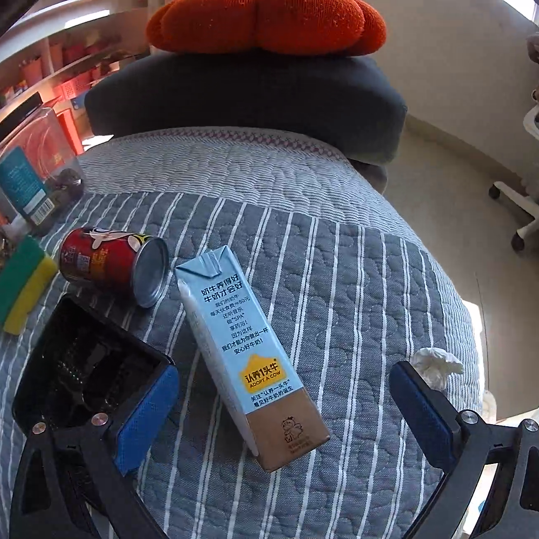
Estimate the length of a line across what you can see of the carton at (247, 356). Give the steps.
Actual size ≈ 3.6 cm
Edges: (211, 376), (278, 340)
Apparent size = sqrt((278 - 211)^2 + (376 - 340)^2) = 76 px
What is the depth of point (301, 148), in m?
0.277
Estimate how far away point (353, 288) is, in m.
0.188
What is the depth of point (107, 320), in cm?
13.3
